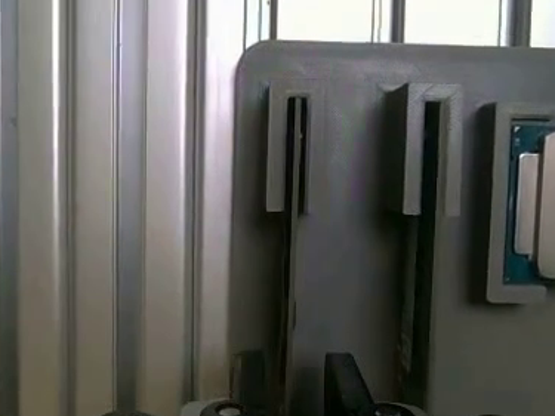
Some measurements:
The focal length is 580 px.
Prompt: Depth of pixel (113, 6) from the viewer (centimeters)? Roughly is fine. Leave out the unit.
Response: 18

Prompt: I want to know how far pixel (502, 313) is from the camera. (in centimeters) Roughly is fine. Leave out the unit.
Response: 18

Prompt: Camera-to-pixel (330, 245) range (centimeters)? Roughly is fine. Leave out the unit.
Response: 18

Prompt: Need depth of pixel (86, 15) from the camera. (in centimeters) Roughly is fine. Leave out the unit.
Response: 18

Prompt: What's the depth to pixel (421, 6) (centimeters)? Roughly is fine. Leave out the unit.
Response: 18

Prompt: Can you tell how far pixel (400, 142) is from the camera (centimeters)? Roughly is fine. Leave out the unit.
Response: 16

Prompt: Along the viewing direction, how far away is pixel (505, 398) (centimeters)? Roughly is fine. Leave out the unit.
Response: 18

